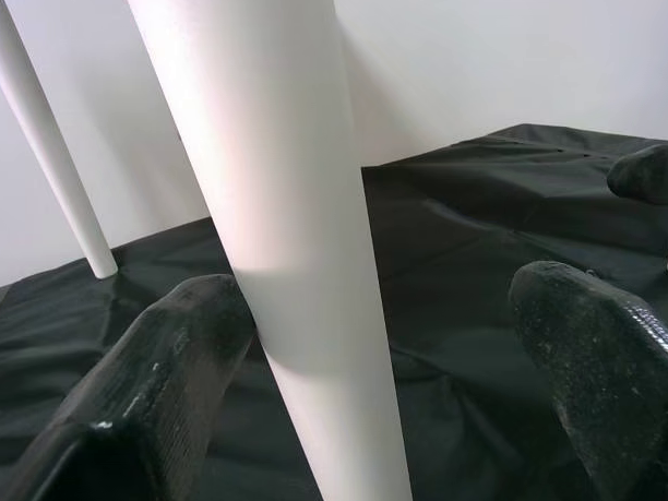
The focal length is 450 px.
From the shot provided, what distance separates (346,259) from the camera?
0.091 meters

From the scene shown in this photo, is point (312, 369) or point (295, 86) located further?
point (312, 369)

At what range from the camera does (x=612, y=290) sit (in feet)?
0.240

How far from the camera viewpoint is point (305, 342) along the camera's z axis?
0.316ft

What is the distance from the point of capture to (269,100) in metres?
0.073

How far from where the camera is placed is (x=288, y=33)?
7.0 centimetres

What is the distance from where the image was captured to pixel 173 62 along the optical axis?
73mm

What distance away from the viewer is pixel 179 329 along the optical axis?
70 millimetres

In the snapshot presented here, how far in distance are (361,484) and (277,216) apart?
0.080m

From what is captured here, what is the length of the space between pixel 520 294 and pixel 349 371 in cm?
4.1

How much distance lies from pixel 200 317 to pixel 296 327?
0.024m

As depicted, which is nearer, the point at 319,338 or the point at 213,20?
the point at 213,20

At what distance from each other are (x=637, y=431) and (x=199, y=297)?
0.071 meters

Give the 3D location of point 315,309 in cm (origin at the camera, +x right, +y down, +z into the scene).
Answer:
(-0.4, 1.2, 9.2)

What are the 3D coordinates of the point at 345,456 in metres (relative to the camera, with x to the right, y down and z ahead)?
(0.003, 0.053, 0.115)

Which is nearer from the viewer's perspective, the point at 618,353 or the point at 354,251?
the point at 618,353

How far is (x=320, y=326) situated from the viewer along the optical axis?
9.5 cm

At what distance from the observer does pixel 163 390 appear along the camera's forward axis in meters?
0.061

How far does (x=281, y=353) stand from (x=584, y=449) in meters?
0.060

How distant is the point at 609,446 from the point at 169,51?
0.092 meters

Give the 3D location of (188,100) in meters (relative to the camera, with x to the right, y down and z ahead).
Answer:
(-0.024, -0.025, 0.075)
